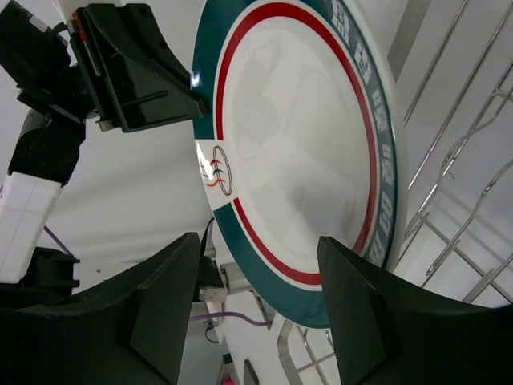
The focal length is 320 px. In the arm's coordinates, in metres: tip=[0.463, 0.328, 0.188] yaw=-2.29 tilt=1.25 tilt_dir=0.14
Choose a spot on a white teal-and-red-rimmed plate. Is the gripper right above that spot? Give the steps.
White teal-and-red-rimmed plate: pixel (300, 147)
Spot straight below the gripper: (502, 203)
Offset right in the image ≈ -0.019 m
Offset up in the image ≈ 0.043 m
Image right, in the arm's axes = (cos(yaw), sin(yaw)) = (cos(-2.29), sin(-2.29)) = (-0.659, -0.752)
Image up, in the arm's axes = (-sin(yaw), cos(yaw)) = (0.752, -0.659)
Move = offset right × image right + offset up × image up = -0.019 × (-0.659, -0.752) + 0.043 × (0.752, -0.659) = (0.045, -0.014) m
New position = tip + move = (0.463, 0.328) + (0.045, -0.014) = (0.508, 0.314) m
Length of the move = √(0.045² + (-0.014)²) = 0.047 m
Lined up (within 0.02 m)? 0.047 ≥ 0.02, so no
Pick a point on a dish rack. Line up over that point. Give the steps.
Dish rack: pixel (457, 253)
Spot straight below the gripper: (502, 203)
Offset right in the image ≈ -0.029 m
Offset up in the image ≈ -0.048 m
Image right, in the arm's axes = (cos(yaw), sin(yaw)) = (cos(-2.29), sin(-2.29)) = (-0.659, -0.752)
Image up, in the arm's axes = (-sin(yaw), cos(yaw)) = (0.752, -0.659)
Move = offset right × image right + offset up × image up = -0.029 × (-0.659, -0.752) + (-0.048) × (0.752, -0.659) = (-0.017, 0.053) m
New position = tip + move = (0.463, 0.328) + (-0.017, 0.053) = (0.446, 0.381) m
Length of the move = √((-0.017)² + 0.053²) = 0.056 m
Lined up already (within 0.02 m)? 0.056 ≥ 0.02, so no
